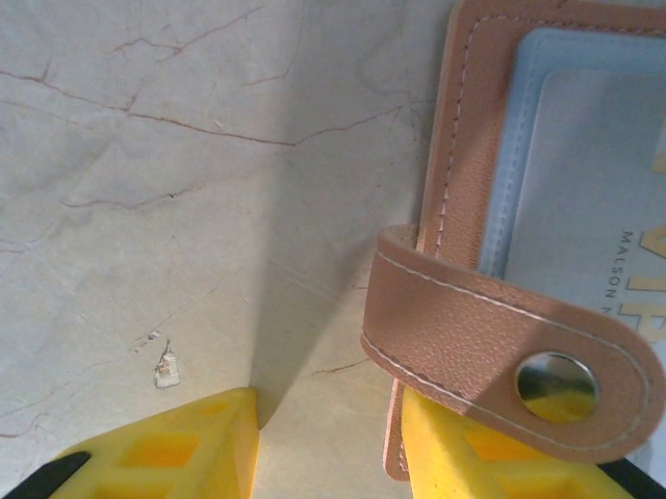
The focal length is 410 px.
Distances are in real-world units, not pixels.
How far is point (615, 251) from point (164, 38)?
0.296ft

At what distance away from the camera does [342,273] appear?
8.4 centimetres

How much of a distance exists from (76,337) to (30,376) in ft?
0.047

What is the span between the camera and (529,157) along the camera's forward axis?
0.237ft

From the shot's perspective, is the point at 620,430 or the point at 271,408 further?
the point at 271,408

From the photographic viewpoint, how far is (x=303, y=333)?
8.8 cm

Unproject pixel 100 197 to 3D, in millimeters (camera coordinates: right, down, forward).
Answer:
(-43, -10, 77)

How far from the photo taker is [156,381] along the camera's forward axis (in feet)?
0.291

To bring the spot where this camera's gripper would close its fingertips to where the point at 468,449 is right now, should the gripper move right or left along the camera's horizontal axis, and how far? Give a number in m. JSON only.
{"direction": "right", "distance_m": 0.021}

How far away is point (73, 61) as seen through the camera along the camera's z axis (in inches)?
2.76

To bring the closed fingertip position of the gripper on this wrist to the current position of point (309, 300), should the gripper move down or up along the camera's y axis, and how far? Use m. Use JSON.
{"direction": "up", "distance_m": 0.025}

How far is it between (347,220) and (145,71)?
45 mm

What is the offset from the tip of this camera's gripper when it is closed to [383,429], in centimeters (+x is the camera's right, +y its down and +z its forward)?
(1.2, 0.7, 0.3)

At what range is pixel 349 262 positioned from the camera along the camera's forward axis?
0.275ft

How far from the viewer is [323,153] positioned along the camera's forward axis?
0.254 feet

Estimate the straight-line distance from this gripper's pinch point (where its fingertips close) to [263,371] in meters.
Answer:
0.017

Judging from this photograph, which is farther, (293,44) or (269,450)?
(269,450)

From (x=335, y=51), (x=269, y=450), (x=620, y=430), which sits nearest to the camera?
(x=620, y=430)

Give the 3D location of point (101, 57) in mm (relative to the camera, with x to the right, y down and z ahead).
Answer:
(-39, -34, 70)

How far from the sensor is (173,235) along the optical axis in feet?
0.262

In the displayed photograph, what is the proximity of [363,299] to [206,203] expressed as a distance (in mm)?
37

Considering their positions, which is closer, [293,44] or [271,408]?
[293,44]

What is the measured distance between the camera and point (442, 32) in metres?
0.073

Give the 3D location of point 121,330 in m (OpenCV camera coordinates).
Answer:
(-0.043, 0.017, 0.085)

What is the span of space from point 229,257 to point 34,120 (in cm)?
4.2

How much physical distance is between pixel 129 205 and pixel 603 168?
87 mm

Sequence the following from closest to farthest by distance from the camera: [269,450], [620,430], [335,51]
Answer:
[620,430]
[335,51]
[269,450]
